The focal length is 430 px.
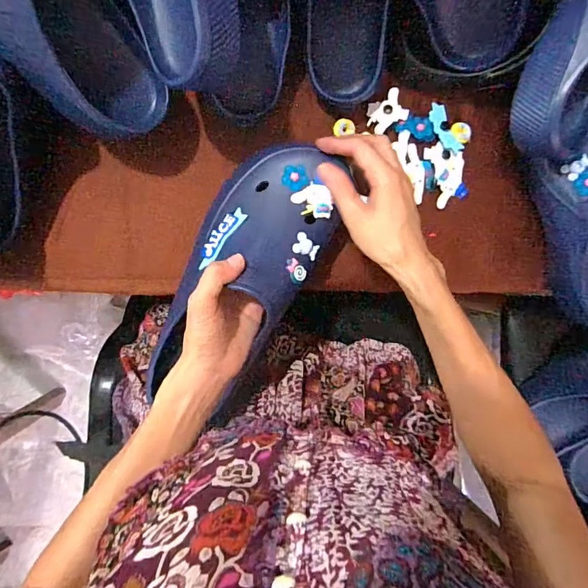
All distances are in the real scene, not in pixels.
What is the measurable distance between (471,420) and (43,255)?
447 mm

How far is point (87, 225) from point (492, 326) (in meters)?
0.633

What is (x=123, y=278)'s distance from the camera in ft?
1.484

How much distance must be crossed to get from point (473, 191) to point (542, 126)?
14.0 cm

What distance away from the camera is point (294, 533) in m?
0.283

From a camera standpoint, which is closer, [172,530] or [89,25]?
[172,530]

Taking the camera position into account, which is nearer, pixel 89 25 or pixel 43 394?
pixel 89 25

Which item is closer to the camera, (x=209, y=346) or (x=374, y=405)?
(x=209, y=346)

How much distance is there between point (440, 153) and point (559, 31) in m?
0.151

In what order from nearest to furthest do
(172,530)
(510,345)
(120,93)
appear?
(172,530), (120,93), (510,345)

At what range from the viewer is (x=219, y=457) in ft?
1.117

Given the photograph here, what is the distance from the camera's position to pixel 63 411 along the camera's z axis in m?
1.112

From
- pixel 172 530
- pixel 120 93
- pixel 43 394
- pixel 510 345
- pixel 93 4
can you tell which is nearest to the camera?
pixel 172 530

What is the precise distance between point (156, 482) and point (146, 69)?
35.5 cm

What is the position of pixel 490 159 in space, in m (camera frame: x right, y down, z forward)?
(0.226, -0.159, 0.478)

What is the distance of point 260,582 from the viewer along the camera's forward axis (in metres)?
0.252

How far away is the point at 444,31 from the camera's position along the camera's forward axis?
0.401 metres

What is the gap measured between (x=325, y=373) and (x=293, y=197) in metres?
0.252

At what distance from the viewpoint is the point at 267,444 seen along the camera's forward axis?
0.359m

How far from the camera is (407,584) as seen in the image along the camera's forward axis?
0.255 meters

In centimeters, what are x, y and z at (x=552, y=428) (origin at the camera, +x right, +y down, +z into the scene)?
(39.0, 19.5, 69.2)

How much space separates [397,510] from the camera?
0.303 m

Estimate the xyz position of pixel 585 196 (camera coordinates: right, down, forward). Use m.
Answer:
(0.288, -0.099, 0.417)
